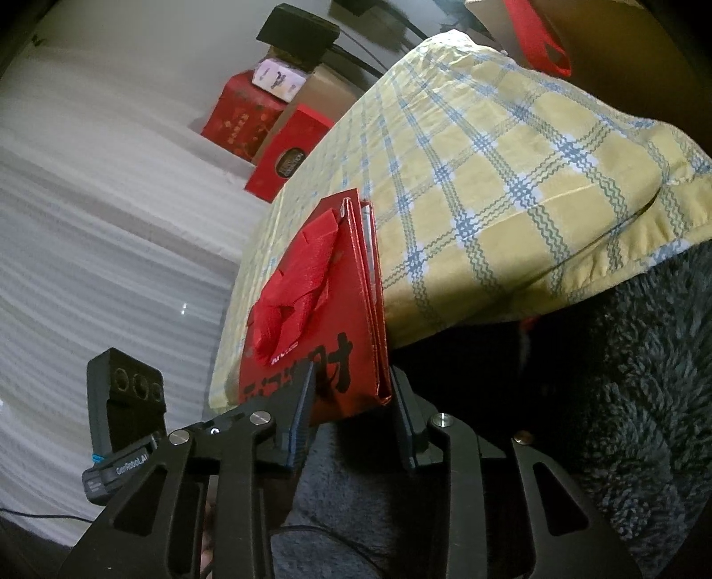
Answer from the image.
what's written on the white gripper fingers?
The gripper fingers are black, not white, and I don't see any writing on them.
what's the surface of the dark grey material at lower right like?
Fluffy, fur-like pile
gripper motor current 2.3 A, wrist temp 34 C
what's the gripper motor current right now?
The gripper motor current is 2.3 A.
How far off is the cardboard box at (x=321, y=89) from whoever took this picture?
61.0 cm
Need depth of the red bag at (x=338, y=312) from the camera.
13.4 cm
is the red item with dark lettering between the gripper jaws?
Yes, it is.
